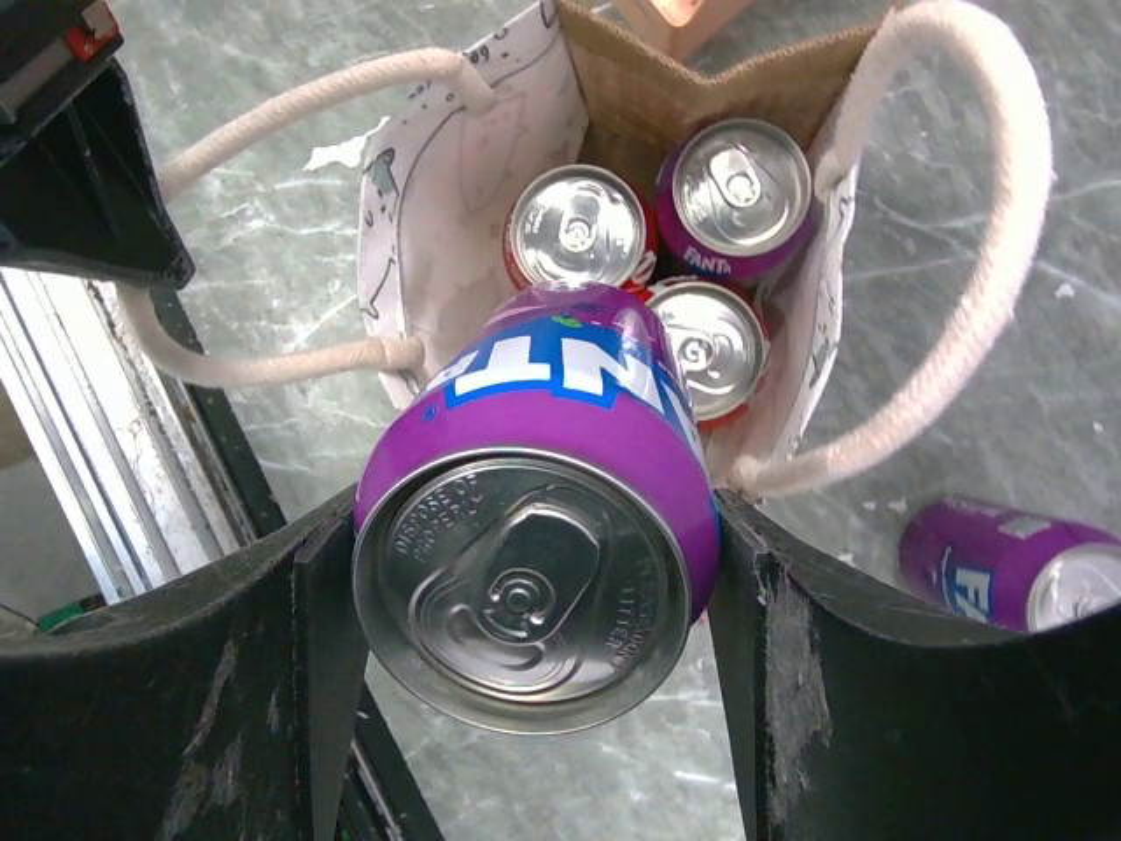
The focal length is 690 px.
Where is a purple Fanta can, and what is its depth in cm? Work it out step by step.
Position in the image: (538, 547)
Endpoints: (356, 508), (715, 508)
Apparent span = 715 - 356 = 359 px
Actual span ≈ 5.9 cm
Distance = focal length * actual span / apparent span = 690 * 5.9 / 359 = 11.3 cm
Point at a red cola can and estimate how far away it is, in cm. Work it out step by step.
Position in the image: (582, 228)
Endpoints: (506, 222), (656, 235)
Apparent span = sqrt((656 - 506)^2 + (235 - 222)^2) = 151 px
Actual span ≈ 6.1 cm
Distance = focal length * actual span / apparent span = 690 * 6.1 / 151 = 27.9 cm
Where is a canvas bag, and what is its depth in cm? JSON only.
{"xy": [557, 88], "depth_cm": 29.2}
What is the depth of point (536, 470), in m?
0.101
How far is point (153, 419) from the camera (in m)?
0.408
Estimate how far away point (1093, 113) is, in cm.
37.0
